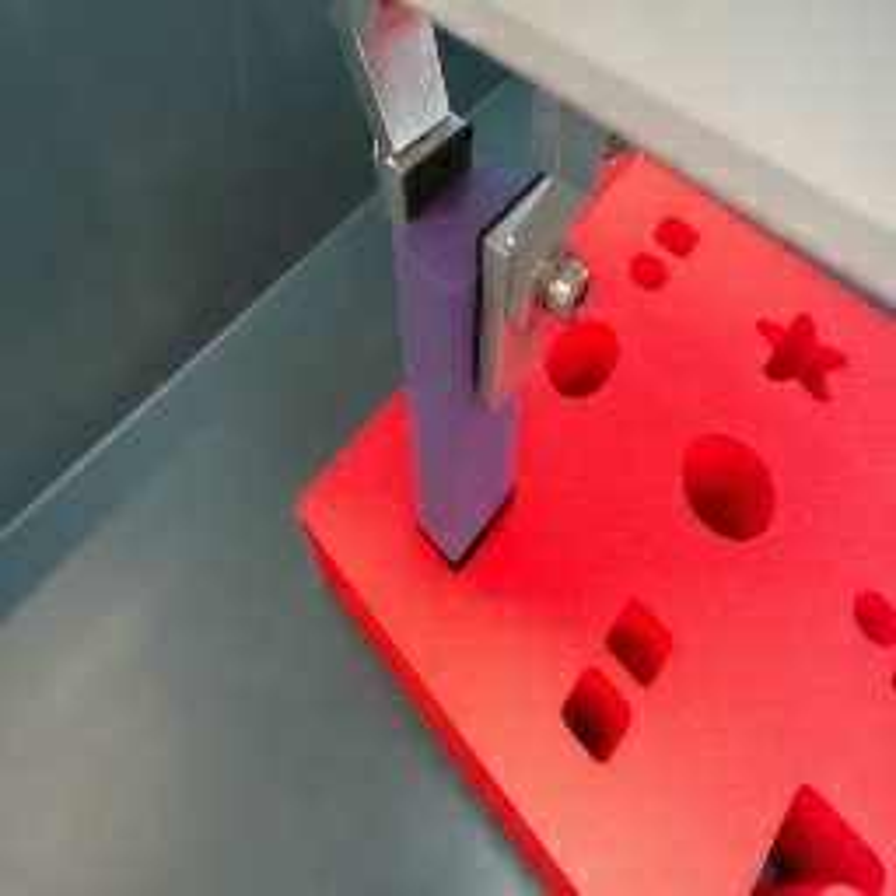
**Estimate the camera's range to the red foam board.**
7.2 inches.

